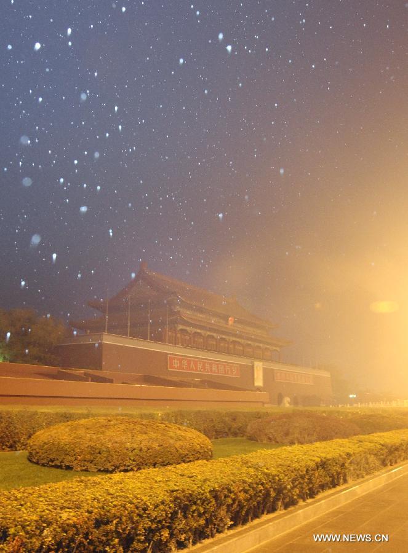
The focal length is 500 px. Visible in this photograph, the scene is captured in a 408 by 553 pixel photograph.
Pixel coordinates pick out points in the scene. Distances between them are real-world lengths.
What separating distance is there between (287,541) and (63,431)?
4.49 m

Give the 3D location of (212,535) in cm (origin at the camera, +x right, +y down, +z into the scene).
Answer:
(7, 239, 457)

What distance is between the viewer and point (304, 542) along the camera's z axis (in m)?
4.70

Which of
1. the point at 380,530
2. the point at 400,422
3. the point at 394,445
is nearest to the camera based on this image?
the point at 380,530

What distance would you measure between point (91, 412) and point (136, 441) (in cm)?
425

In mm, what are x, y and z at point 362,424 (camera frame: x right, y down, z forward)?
(4942, 4607, 15414)

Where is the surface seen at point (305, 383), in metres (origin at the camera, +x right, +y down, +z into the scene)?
(9.62, 10.18, 46.94)

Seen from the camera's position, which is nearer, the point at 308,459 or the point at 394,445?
the point at 308,459

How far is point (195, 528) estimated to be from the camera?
4.33 m

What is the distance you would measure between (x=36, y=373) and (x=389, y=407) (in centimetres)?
2570

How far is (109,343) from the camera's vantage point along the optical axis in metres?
25.9

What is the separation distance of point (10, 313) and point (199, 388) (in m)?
11.1

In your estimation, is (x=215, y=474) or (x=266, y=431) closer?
(x=215, y=474)

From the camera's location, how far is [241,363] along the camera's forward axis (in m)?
36.8

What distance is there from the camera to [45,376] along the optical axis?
21094 millimetres

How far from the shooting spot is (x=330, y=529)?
16.8ft

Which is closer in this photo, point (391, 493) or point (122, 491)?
point (122, 491)

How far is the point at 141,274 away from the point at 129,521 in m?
33.2

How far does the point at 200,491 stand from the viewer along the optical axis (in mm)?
4387

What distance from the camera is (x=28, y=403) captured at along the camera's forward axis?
16.1 metres

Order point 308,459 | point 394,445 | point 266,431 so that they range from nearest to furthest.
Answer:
point 308,459 → point 394,445 → point 266,431

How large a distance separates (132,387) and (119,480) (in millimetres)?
16000

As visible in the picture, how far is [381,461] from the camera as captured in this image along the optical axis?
9.45 m
